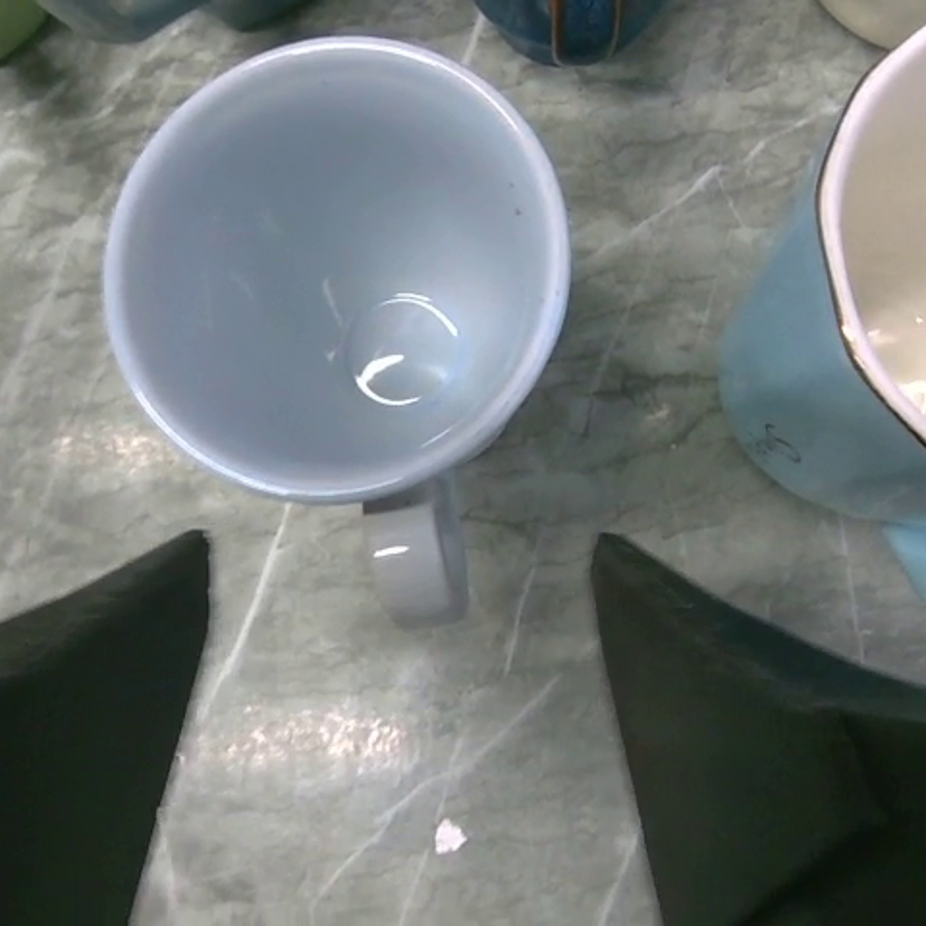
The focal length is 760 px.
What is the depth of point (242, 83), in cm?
14.2
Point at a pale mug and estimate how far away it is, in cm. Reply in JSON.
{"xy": [338, 271], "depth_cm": 19.1}
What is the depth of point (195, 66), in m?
0.250
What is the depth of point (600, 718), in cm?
21.2
